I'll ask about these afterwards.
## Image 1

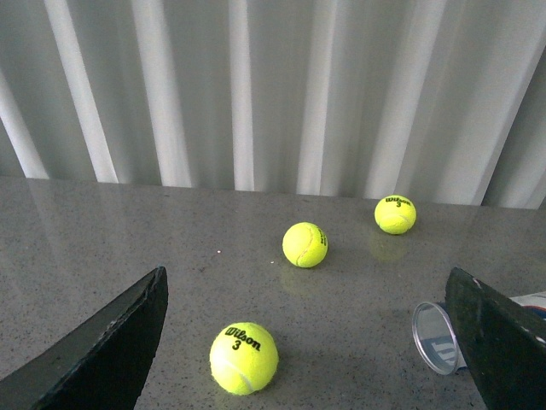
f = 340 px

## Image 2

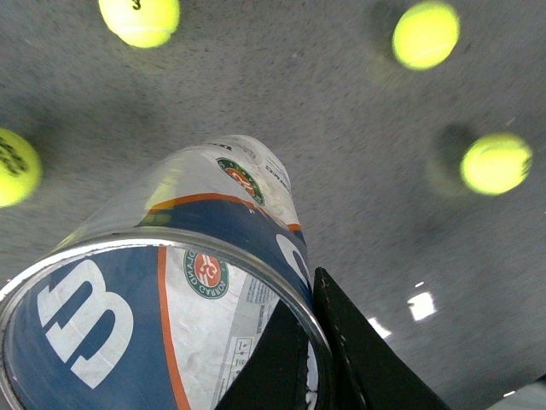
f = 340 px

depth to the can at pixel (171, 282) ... 5.4 inches
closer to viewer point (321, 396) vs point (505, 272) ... Point (321, 396)
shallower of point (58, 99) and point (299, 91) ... Point (58, 99)
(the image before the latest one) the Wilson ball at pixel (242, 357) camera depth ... 12.6 inches
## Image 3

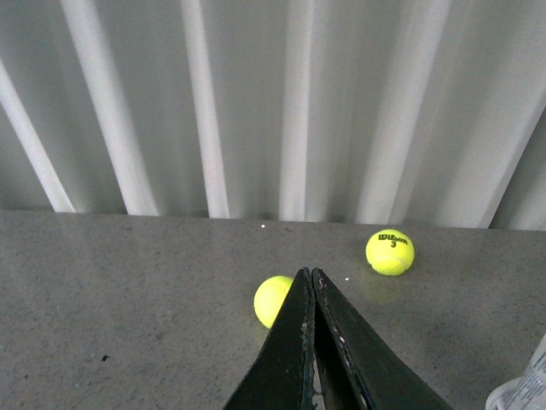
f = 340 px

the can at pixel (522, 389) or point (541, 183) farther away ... Point (541, 183)
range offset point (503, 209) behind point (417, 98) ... 5.2 inches
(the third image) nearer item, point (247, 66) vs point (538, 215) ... Point (247, 66)
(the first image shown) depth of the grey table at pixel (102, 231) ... 22.5 inches
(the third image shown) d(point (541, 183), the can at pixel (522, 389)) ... 16.5 inches
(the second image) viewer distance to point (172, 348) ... 5.0 inches
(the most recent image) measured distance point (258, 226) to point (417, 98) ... 13.1 inches
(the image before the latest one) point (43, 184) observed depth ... 12.5 inches
